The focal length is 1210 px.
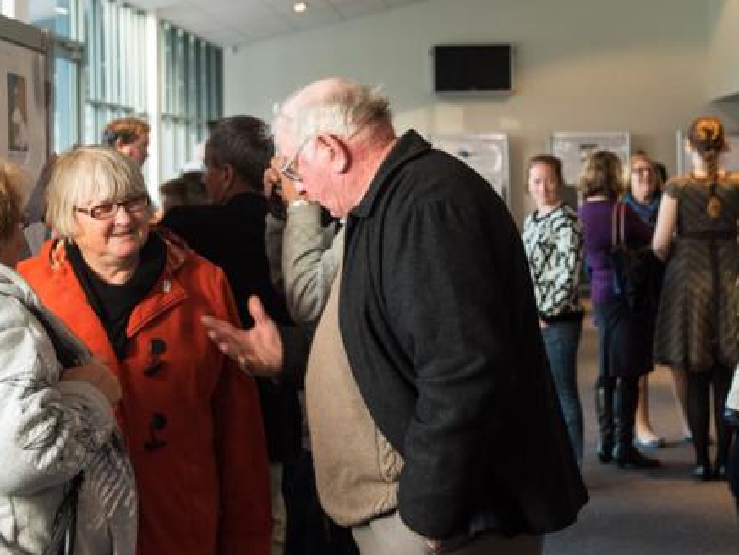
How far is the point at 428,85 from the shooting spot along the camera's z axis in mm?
16424

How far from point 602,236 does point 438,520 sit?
13.9 ft

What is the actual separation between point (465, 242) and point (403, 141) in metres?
0.27

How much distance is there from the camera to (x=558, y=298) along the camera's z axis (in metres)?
5.71

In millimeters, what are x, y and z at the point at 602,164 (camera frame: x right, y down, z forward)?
(1184, -570, 6042)

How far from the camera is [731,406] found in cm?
357

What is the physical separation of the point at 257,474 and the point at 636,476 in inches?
152

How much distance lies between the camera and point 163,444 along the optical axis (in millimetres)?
2446

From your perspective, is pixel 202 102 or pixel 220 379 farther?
pixel 202 102

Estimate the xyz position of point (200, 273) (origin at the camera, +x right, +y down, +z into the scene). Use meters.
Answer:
(-0.35, -0.01, 2.58)

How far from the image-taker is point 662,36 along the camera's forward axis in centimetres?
1601

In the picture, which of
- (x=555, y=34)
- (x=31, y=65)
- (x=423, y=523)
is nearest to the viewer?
(x=423, y=523)

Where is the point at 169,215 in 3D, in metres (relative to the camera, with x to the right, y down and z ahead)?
(-0.50, -0.16, 3.04)

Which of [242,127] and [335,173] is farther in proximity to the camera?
[242,127]

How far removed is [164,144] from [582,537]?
10.5 meters

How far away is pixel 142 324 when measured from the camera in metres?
2.46

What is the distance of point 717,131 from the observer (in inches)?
219

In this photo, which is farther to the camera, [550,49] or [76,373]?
[550,49]

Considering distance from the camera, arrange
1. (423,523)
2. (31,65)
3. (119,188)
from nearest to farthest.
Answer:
1. (423,523)
2. (119,188)
3. (31,65)

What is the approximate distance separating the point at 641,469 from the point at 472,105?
1076 centimetres

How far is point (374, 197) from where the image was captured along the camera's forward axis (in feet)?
6.75

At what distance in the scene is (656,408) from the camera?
7923 millimetres

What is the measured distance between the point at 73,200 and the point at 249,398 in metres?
0.56
